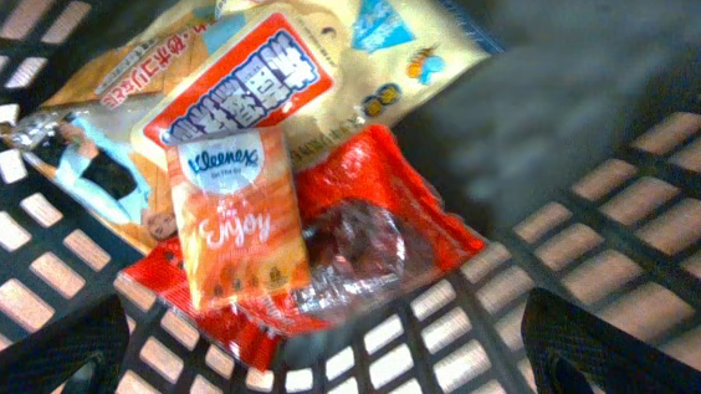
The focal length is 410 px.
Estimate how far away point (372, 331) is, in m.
0.24
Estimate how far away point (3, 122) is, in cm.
19.8
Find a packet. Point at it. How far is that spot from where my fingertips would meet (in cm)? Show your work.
Where the fingertips would meet: pixel (323, 313), depth ~ 9.5 cm
Packet: pixel (231, 180), depth ~ 17.8 cm
Ahead = object depth - fingertip depth = 17.8 - 9.5 = 8.3 cm
Right of the fingertips ~ -4.1 cm
Down from the fingertips ~ -2.9 cm
Distance = sqrt(ahead**2 + right**2 + down**2) = sqrt(8.3**2 + (-4.1)**2 + (-2.9)**2) = 9.7 cm
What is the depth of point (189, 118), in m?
0.19
